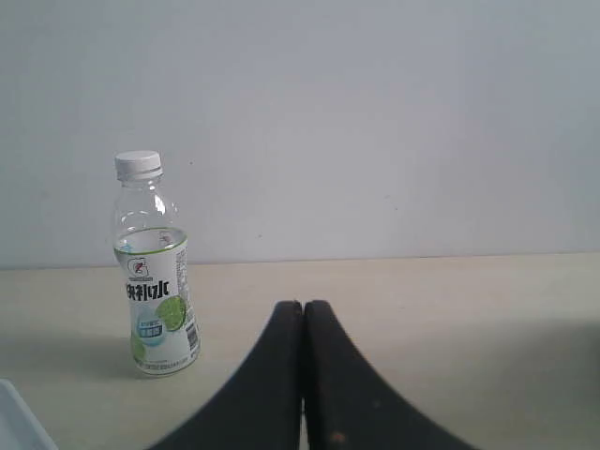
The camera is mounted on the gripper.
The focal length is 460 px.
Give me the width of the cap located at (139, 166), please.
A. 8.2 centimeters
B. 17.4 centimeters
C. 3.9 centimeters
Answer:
C
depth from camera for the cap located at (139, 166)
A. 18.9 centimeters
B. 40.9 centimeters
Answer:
B
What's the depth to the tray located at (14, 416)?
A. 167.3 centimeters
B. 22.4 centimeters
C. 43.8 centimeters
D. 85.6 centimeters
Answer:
C
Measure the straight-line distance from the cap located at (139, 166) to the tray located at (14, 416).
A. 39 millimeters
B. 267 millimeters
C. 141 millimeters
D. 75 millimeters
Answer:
B
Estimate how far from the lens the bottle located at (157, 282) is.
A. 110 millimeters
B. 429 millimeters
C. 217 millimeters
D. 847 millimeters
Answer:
B
